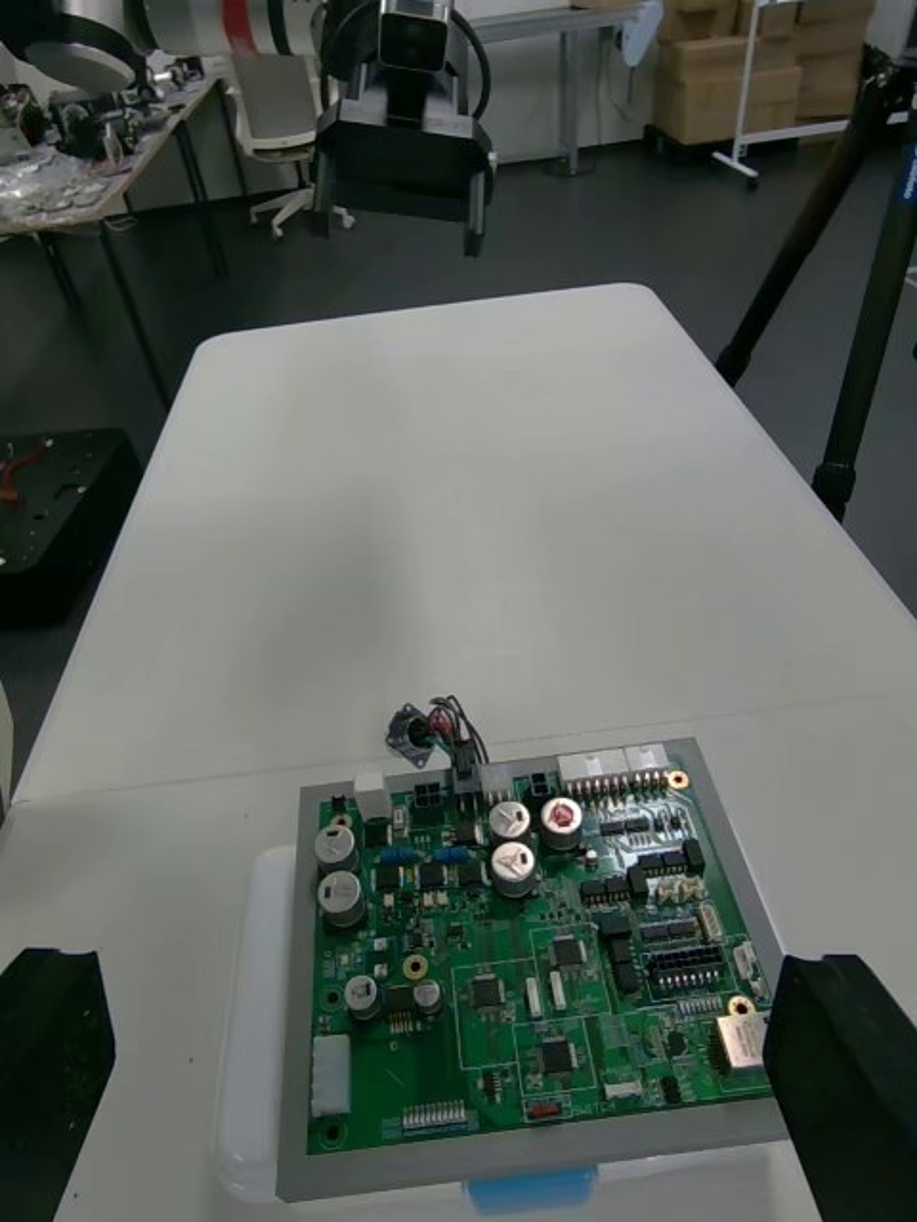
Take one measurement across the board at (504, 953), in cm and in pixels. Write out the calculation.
Physical span ≈ 17.1 cm
Endpoints: (314, 974), (743, 927)
Span in pixels = sqrt((743 - 314)^2 + (974 - 927)^2) = 432 px
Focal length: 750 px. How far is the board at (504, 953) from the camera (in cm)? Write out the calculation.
Distance from the camera = focal length * physical span / span in pixels = 750 * 17.1 / 432 = 29.7 cm
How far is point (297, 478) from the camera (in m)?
0.85
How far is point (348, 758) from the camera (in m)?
0.55
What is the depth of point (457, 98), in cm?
50.2
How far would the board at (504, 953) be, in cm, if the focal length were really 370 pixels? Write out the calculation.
Distance from the camera = focal length * physical span / span in pixels = 370 * 17.1 / 432 = 14.6 cm
